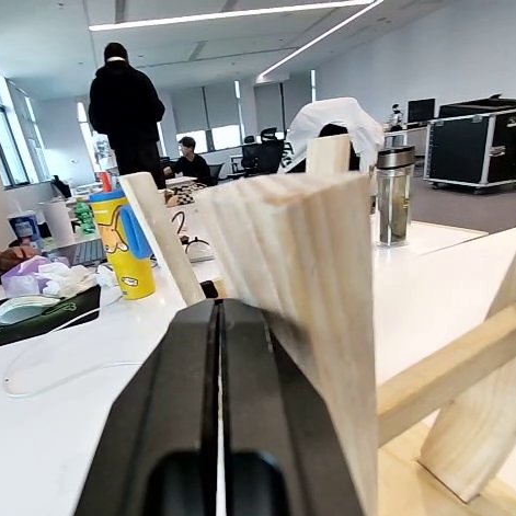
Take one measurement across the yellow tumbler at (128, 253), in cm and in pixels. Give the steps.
Actual size ~ 20.3 cm
Opposite edges: (105, 193), (146, 296)
Size in pixels = sqrt((146 - 105)**2 + (296 - 193)**2) = 111 px
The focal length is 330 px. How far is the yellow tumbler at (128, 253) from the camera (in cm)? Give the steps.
Depth = focal length * actual size / size in pixels = 330 * 20.3 / 111 = 60.4 cm
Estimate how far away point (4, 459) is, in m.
0.322
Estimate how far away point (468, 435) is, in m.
0.190
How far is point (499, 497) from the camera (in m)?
0.210
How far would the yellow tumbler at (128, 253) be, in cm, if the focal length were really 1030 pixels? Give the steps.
Depth = focal length * actual size / size in pixels = 1030 * 20.3 / 111 = 188.4 cm
